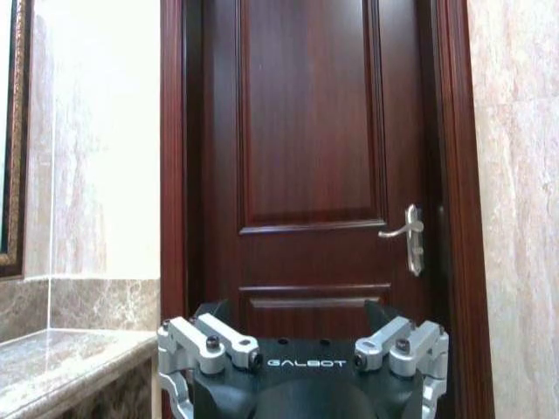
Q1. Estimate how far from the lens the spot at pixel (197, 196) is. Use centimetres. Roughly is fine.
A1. 86 centimetres

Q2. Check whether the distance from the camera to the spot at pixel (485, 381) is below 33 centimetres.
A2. no

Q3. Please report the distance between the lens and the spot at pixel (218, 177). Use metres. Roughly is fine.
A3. 0.89 metres

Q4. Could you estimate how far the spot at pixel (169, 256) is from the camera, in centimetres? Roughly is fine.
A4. 79 centimetres

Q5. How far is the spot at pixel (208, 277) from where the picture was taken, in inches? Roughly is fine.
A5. 35 inches

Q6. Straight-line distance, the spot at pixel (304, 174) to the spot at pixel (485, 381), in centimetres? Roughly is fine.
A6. 57 centimetres

